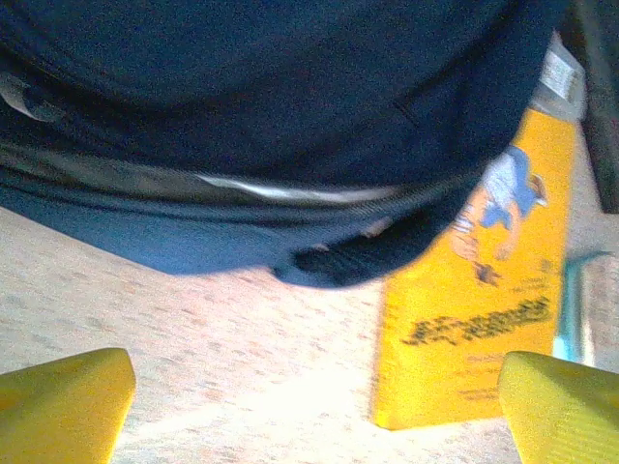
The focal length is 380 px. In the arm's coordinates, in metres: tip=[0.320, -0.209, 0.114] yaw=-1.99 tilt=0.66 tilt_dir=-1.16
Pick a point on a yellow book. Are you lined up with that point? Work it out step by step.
Yellow book: at (478, 299)
Where the gripper would land if it went straight down: (219, 301)
Offset right in the picture ≈ 0.163 m
Offset up in the picture ≈ -0.009 m
Picture right, in the arm's axes = (cos(yaw), sin(yaw)) = (cos(-1.99), sin(-1.99)) = (-0.407, -0.913)
Picture up, in the arm's axes = (-sin(yaw), cos(yaw)) = (0.913, -0.407)
Move = offset right * picture right + offset up * picture up = 0.163 * (-0.407, -0.913) + (-0.009) * (0.913, -0.407) = (-0.075, -0.145) m
New position = tip + move = (0.320, -0.209) + (-0.075, -0.145) = (0.245, -0.354) m
Distance to move = sqrt((-0.075)^2 + (-0.145)^2) = 0.163 m
Lined up (within 0.02 m)? 0.163 >= 0.02, so no
